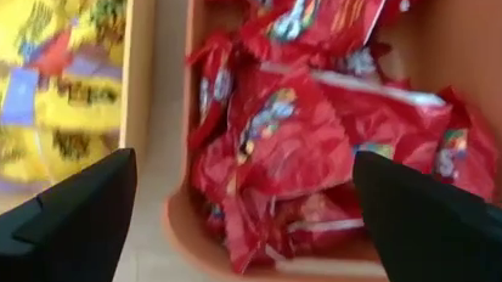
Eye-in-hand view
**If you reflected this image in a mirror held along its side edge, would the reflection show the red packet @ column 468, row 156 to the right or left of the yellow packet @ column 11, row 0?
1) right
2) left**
2)

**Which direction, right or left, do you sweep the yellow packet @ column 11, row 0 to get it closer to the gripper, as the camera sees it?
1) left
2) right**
2)

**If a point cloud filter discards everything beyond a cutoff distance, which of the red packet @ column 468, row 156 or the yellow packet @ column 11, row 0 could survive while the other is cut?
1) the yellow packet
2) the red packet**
2)

